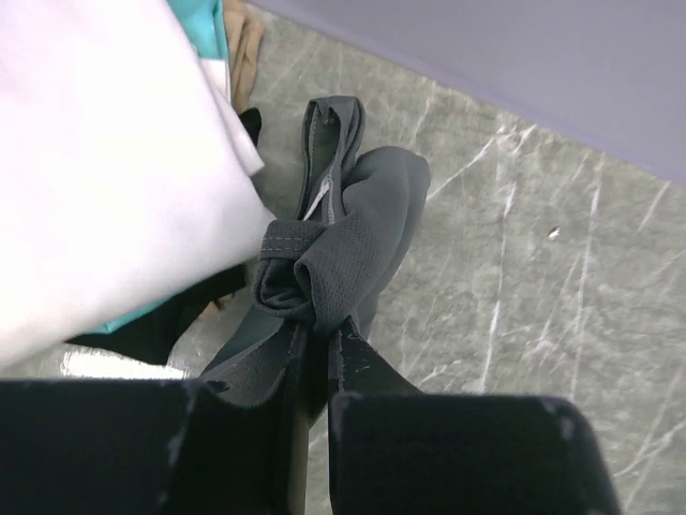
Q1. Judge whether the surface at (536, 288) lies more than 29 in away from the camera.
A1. No.

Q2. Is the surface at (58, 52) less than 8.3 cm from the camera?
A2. No.

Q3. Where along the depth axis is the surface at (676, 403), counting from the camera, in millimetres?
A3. 473

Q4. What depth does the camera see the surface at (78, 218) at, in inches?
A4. 7.7

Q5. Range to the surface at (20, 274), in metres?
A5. 0.189

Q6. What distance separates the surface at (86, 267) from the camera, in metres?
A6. 0.198

